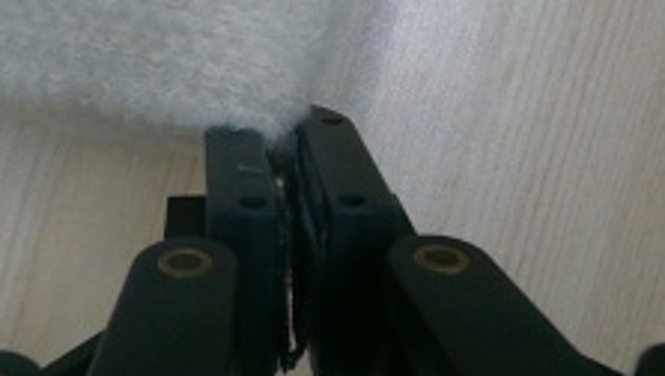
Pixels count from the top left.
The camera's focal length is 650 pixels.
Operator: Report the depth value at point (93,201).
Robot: 12.4 centimetres
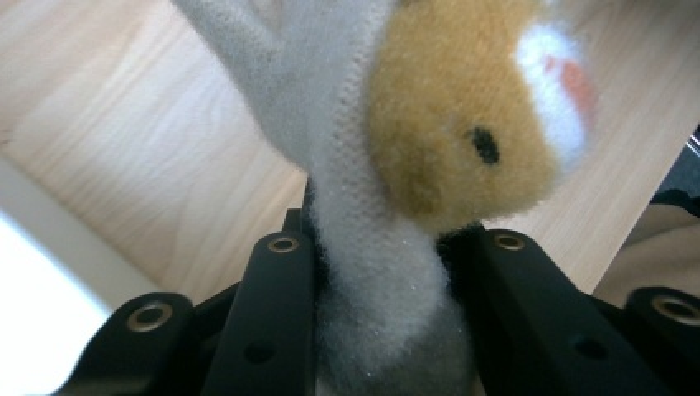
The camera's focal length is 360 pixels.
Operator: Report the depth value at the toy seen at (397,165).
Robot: 7.0 centimetres
